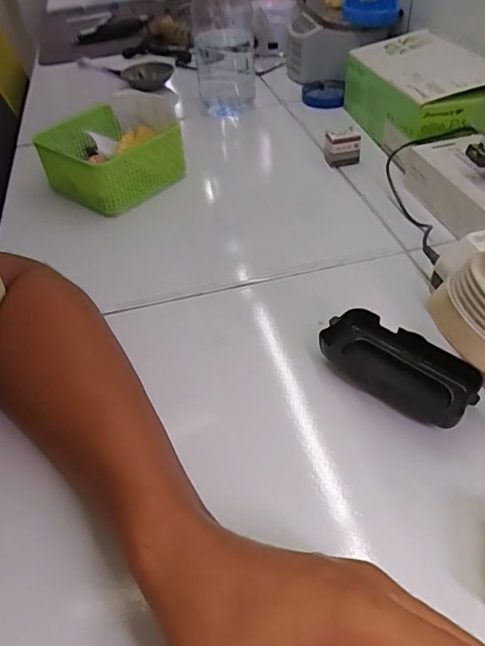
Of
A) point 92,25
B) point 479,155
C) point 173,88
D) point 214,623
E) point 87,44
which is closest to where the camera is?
point 214,623

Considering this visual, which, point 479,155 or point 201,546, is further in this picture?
point 479,155

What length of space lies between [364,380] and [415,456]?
0.203ft

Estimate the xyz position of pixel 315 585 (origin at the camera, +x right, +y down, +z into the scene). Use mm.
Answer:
(30, 107, 196)

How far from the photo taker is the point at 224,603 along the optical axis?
0.194m

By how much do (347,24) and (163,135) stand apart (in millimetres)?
387

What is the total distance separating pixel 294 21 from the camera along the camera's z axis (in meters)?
0.851

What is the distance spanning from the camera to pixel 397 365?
1.196 feet

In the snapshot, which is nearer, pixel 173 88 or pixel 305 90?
pixel 305 90

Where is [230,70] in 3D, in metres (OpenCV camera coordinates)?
(-0.018, -0.374, 0.712)

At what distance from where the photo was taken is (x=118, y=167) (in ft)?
1.685

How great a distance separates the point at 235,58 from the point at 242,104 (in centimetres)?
6.9

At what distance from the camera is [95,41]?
1.096 m

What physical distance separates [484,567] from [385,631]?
0.114 metres

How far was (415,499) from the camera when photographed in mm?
330

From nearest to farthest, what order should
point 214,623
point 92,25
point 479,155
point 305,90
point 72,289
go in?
point 214,623 < point 72,289 < point 479,155 < point 305,90 < point 92,25

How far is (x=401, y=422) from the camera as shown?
0.340 meters

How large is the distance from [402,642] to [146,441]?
156 mm

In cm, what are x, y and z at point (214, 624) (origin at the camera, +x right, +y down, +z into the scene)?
(-1.1, 11.9, 18.9)

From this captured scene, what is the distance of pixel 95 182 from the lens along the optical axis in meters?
0.521

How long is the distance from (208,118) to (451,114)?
1.257ft

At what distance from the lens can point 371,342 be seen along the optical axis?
375 mm

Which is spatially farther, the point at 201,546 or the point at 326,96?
the point at 326,96
